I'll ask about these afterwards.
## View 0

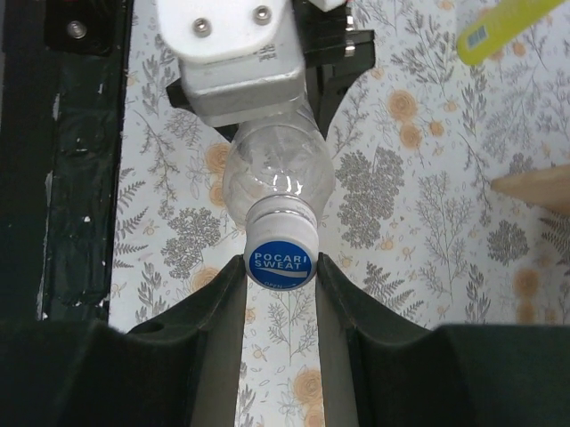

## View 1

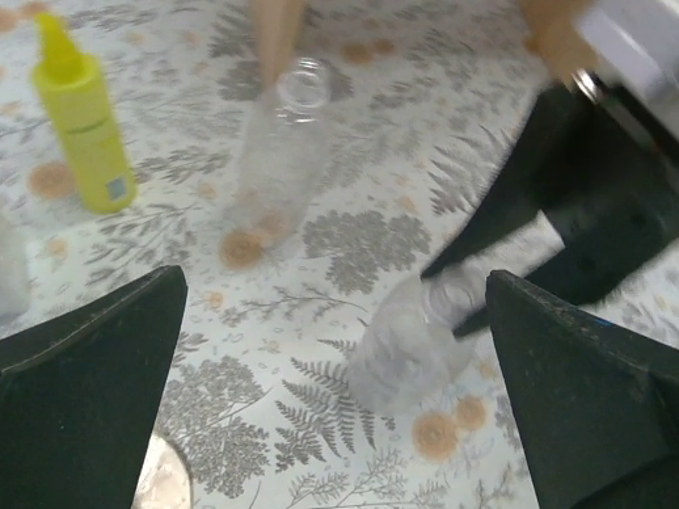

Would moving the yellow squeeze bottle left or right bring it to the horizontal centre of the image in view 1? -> right
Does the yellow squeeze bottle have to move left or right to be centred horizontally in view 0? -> left
